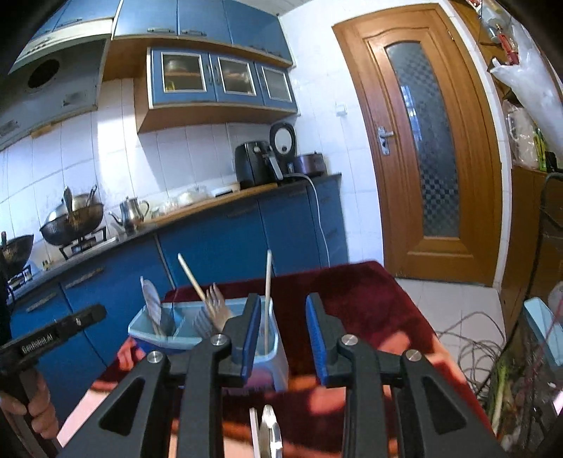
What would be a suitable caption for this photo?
A robot gripper reaches toward a table in a kitchen with blue cabinets and white tiled walls.
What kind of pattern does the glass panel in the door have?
A checkered pattern
The surface at (259,123) vs the surface at (430,220): is the first one farther from the camera?
Yes.
What's the distance from my viewpoint to the utensil box at pixel (148,326)? (in centimetres) Leave out the unit.
24.6
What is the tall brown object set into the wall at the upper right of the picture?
It is a wooden door with a glass panel.
